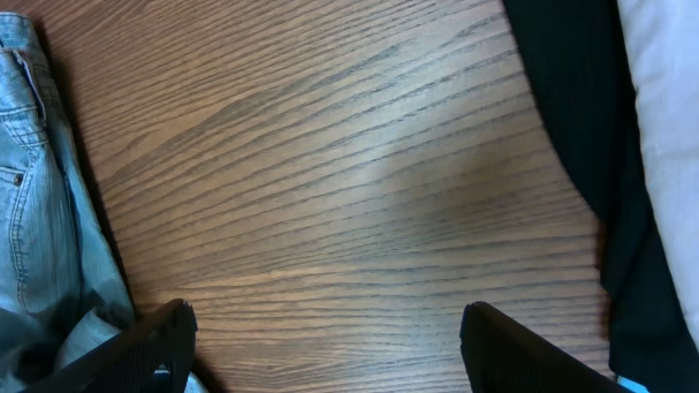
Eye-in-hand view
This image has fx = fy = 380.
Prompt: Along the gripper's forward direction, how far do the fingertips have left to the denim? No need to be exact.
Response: 0.16 m

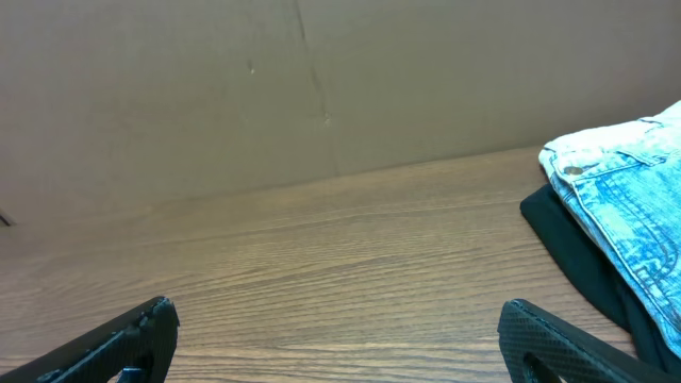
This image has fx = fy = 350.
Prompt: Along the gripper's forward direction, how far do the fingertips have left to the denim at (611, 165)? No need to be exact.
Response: 0.25 m

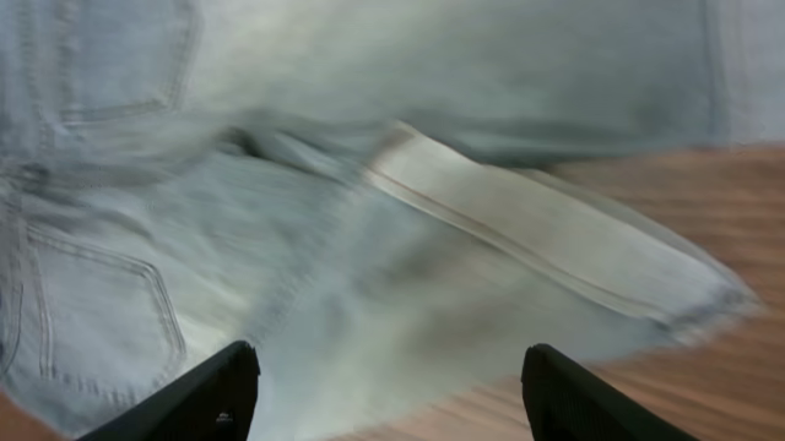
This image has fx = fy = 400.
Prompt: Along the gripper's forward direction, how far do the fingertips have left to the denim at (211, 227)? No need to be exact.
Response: 0.17 m

